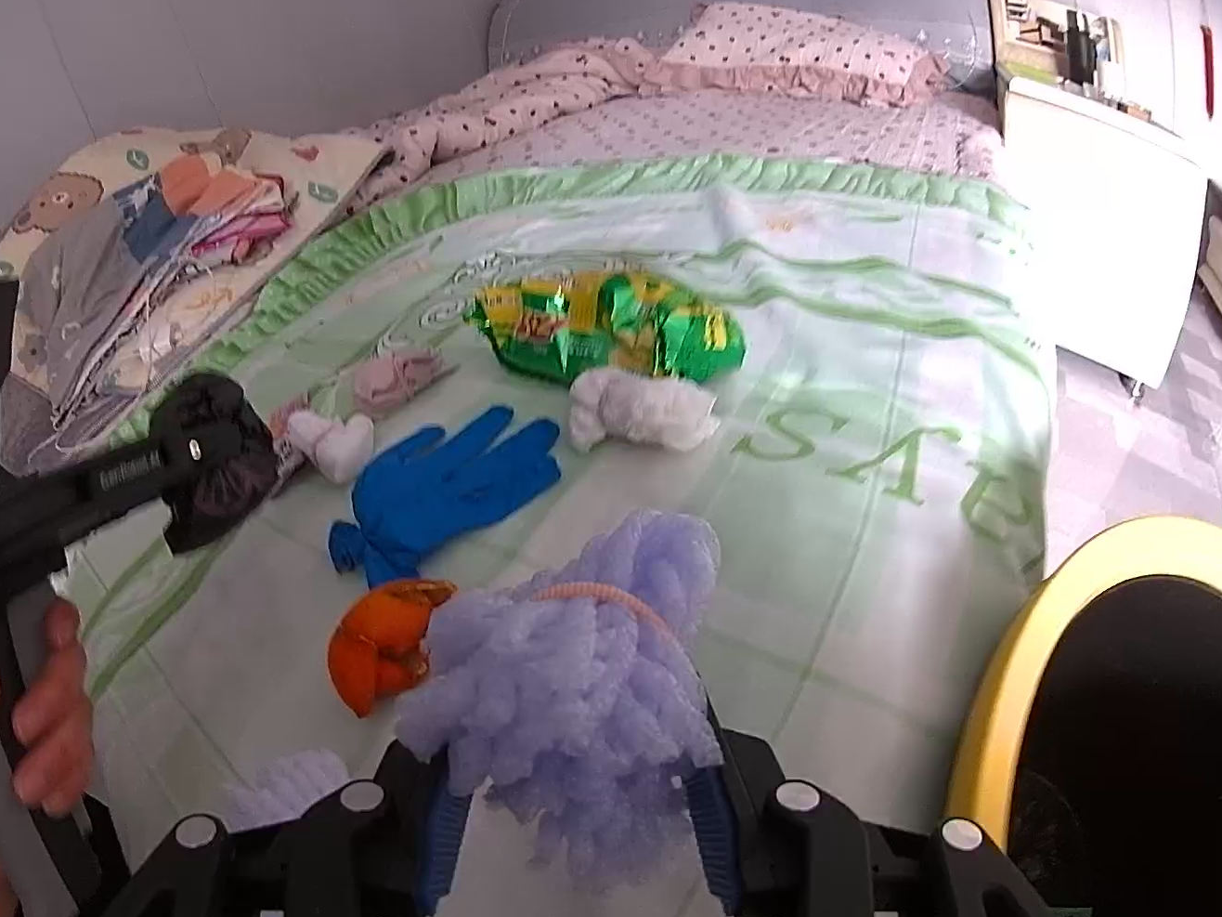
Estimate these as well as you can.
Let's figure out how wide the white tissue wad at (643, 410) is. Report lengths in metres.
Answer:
0.036 metres.
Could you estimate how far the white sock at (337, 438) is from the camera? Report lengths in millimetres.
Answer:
349 millimetres.
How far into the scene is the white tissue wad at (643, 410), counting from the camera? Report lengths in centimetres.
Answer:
28.0 centimetres.
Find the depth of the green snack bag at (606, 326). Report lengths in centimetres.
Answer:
32.8 centimetres.
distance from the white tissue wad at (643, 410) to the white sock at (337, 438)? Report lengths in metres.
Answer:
0.204 metres.
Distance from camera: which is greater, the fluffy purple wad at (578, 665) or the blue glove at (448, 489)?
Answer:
The blue glove.
